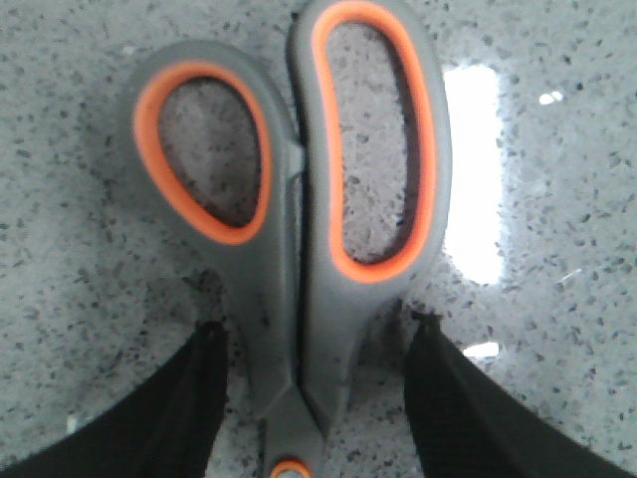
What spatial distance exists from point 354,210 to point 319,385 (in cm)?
4.5

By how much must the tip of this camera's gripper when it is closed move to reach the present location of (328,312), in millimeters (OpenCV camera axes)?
(3, -10, 5)

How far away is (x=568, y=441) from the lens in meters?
0.071

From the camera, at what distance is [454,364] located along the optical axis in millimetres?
93

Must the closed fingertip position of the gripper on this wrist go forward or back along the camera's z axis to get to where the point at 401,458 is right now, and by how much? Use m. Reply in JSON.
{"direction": "forward", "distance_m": 0.018}

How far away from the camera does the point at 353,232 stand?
0.128 metres

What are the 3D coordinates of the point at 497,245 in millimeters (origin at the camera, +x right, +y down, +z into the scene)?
(45, 7, 126)

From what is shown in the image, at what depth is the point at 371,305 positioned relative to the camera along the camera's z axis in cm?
12.1

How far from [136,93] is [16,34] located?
3.7cm

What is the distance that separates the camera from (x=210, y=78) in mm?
123

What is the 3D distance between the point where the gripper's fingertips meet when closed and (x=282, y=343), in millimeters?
11

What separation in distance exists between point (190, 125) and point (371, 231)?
0.176 ft

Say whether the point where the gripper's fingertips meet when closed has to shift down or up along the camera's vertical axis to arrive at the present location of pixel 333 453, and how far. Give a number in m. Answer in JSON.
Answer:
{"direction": "down", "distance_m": 0.031}

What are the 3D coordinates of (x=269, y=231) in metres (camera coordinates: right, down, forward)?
(-0.012, 0.003, 0.119)

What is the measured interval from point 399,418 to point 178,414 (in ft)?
0.244

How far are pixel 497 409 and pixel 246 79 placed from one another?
0.283 feet

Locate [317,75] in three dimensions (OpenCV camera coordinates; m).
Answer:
(-0.001, -0.034, 0.115)

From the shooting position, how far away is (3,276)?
0.432 ft

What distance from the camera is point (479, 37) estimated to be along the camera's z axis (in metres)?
0.120

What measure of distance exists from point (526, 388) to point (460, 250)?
4.1 centimetres

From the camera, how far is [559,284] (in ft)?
0.415

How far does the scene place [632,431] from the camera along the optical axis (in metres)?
0.131
